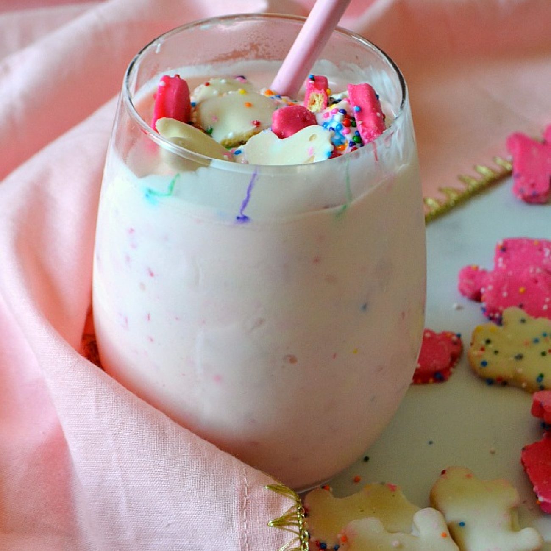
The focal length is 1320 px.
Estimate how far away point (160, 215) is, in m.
0.33
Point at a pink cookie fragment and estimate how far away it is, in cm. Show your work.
Position in the image: (366, 111)
Endpoints: (358, 84), (374, 138)
Apparent size = sqrt((374 - 358)^2 + (138 - 84)^2) = 56 px
True size: about 1.5 cm
Distance from the camera = focal length * true size / apparent size = 1320 * 1.5 / 56 = 35.4 cm
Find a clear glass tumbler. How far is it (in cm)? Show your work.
Position in the image: (262, 265)
Endpoints: (222, 18), (298, 487)
Apparent size = sqrt((298 - 222)^2 + (487 - 18)^2) = 475 px
True size: about 12.3 cm
Distance from the camera = focal length * true size / apparent size = 1320 * 12.3 / 475 = 34.2 cm
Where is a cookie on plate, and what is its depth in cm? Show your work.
Position in the image: (437, 356)
Endpoints: (421, 384), (451, 332)
Apparent size = sqrt((451 - 421)^2 + (384 - 332)^2) = 60 px
True size: about 1.9 cm
Distance from the camera = focal length * true size / apparent size = 1320 * 1.9 / 60 = 41.8 cm
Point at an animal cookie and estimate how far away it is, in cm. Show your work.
Position in the image: (354, 510)
Endpoints: (307, 521), (418, 507)
Apparent size = sqrt((418 - 307)^2 + (521 - 507)^2) = 112 px
True size: about 3.1 cm
Distance from the camera = focal length * true size / apparent size = 1320 * 3.1 / 112 = 36.5 cm
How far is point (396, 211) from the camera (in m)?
0.34
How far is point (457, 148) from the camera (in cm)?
53.3
